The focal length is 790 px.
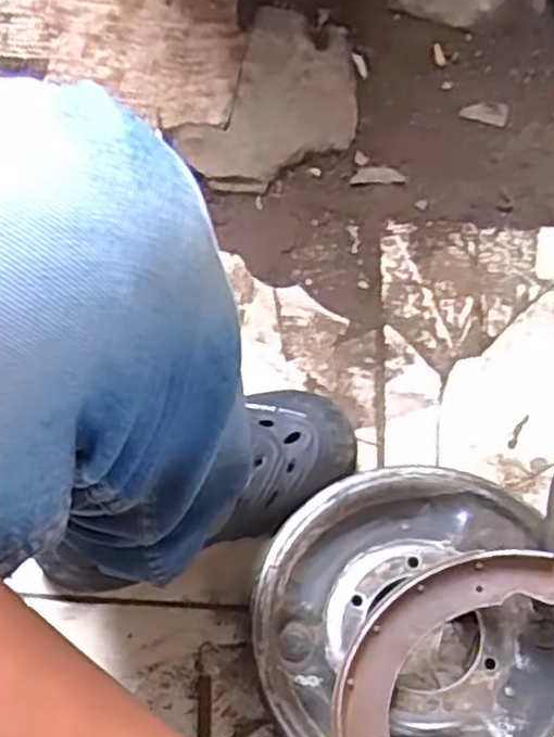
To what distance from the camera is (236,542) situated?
661mm

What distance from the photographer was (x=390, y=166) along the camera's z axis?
2.789ft

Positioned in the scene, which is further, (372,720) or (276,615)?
(276,615)

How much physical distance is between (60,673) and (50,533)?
0.057 metres

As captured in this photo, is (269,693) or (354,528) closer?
(269,693)

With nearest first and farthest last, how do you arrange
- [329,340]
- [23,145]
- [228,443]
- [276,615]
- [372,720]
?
1. [23,145]
2. [228,443]
3. [372,720]
4. [276,615]
5. [329,340]

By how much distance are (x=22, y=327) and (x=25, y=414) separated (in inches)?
1.14

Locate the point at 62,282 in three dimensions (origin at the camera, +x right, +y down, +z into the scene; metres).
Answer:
(-0.059, -0.022, 0.221)

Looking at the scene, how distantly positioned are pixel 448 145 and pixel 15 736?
0.765m

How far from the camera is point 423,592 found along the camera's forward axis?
1.917 feet

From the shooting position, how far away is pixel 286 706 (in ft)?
1.866

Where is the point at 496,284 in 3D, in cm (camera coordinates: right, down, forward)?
(20.8, -7.2, 80.4)

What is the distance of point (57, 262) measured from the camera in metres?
0.220

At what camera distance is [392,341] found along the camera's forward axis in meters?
0.768

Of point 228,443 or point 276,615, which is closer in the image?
point 228,443

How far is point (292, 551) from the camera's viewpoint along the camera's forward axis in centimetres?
62.8

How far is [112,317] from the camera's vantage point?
9.11 inches

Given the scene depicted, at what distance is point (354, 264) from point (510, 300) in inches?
5.96

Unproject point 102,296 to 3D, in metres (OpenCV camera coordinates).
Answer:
(-0.050, -0.019, 0.228)

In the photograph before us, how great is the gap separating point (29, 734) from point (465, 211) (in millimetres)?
717

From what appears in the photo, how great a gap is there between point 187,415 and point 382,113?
1.933 feet

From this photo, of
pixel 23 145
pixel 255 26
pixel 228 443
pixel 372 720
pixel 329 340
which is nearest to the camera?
pixel 23 145

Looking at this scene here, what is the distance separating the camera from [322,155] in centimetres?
83.8
